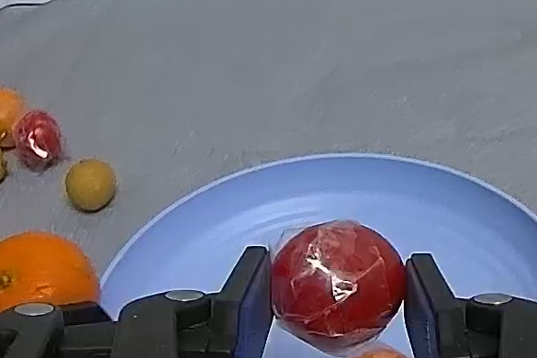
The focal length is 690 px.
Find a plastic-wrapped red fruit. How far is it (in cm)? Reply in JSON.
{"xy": [339, 275], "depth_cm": 13.6}
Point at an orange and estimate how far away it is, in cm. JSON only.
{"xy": [33, 267], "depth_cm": 17.2}
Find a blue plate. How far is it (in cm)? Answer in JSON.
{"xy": [482, 238], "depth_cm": 30.1}
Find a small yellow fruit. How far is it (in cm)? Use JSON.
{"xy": [89, 180], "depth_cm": 34.2}
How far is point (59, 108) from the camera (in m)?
0.433
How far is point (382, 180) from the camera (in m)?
0.328
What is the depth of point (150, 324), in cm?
9.2
